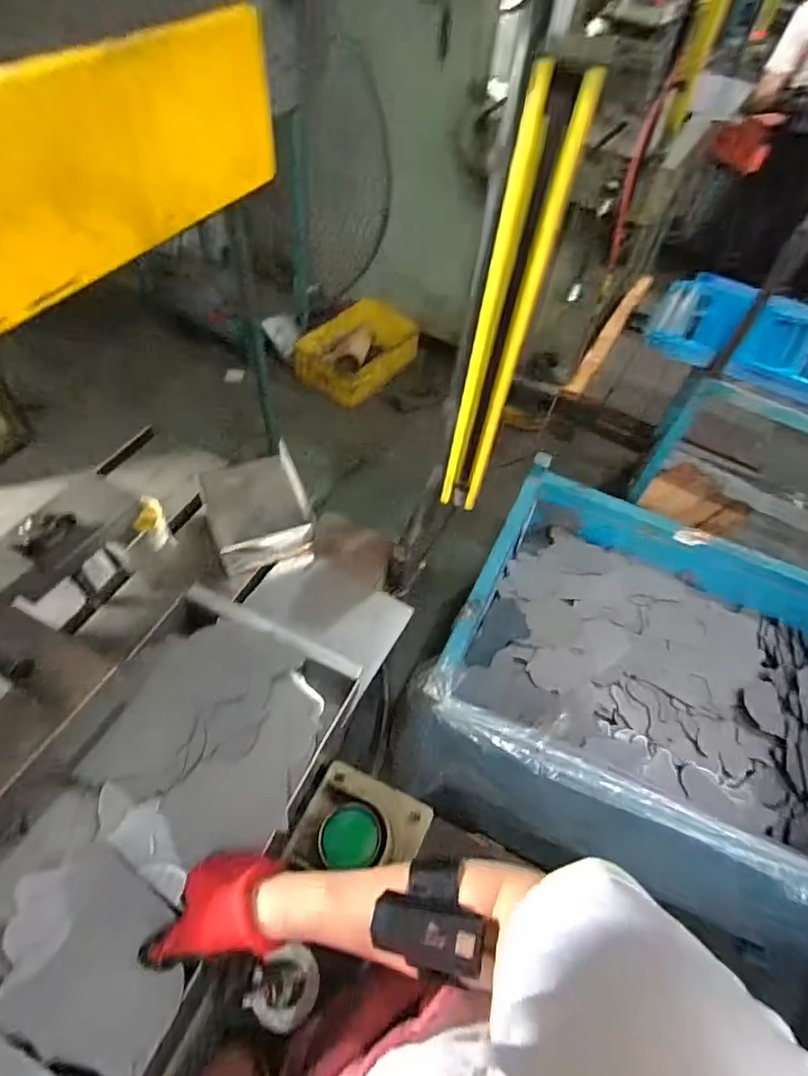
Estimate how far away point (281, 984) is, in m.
0.52
